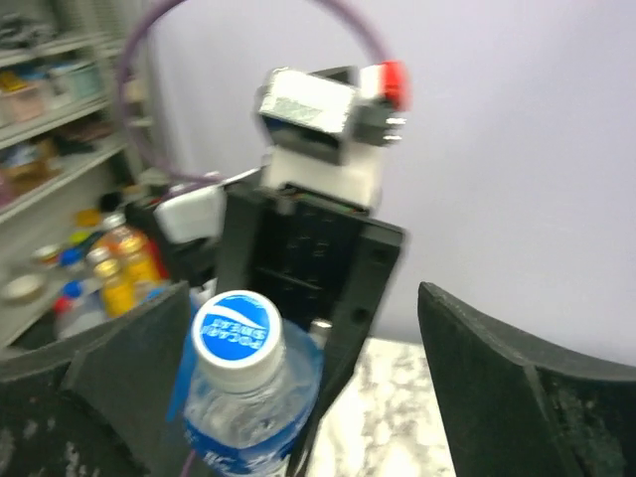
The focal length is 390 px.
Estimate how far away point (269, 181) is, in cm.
21.2
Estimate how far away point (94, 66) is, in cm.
206.8
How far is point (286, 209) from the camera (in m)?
0.20
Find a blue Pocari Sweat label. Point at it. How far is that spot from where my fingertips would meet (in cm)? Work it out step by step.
Where the fingertips would meet: pixel (305, 292), depth ≈ 14.9 cm
Blue Pocari Sweat label: pixel (235, 327), depth ≈ 13.2 cm
Forward = object depth - fingertip depth = 13.2 - 14.9 = -1.7 cm
Right of the fingertips ≈ -2.3 cm
Down from the fingertips ≈ 1.0 cm
Straight-line distance = √(forward² + right² + down²) = √((-1.7)² + (-2.3)² + 1.0²) = 3.0 cm
